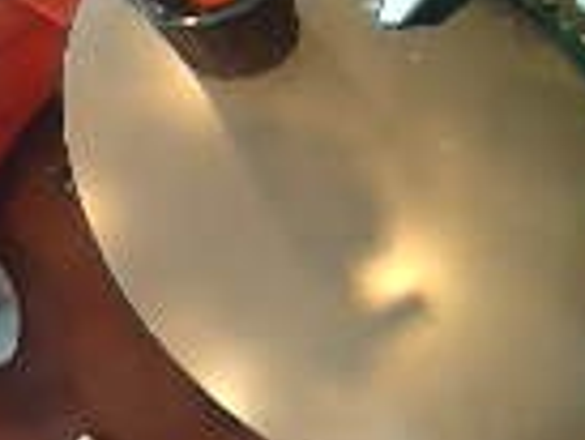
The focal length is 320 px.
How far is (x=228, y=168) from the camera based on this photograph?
0.993 feet

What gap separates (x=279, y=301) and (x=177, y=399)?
1.01 m

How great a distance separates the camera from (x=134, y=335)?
1.05m

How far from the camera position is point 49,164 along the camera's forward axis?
116.2cm

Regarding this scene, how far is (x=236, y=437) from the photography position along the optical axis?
981 millimetres

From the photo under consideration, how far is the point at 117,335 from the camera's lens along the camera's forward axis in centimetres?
105.3

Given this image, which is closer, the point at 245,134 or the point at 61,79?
the point at 245,134

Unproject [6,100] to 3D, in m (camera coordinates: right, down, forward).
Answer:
(-1.006, -0.596, 0.975)

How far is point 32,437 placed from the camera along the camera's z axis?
0.99 m

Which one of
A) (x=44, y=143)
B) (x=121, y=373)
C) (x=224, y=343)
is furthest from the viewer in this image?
(x=44, y=143)

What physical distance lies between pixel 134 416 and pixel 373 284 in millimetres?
1223

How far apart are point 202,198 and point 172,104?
0.337ft

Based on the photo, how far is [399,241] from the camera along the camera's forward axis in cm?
28.7

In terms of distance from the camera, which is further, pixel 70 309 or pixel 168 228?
pixel 70 309

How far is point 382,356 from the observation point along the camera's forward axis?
0.897ft

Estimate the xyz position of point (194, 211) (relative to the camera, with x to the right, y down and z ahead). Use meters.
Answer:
(-0.089, -0.011, 0.299)

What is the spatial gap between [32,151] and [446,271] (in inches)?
61.81

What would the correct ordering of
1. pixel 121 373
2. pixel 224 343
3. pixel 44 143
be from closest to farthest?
pixel 224 343, pixel 121 373, pixel 44 143

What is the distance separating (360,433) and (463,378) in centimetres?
10.8

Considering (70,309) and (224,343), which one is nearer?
(224,343)

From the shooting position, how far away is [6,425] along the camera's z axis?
1009 mm

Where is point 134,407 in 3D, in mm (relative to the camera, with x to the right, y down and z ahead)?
(-608, 726, 1007)

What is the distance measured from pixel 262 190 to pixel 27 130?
58.37 inches
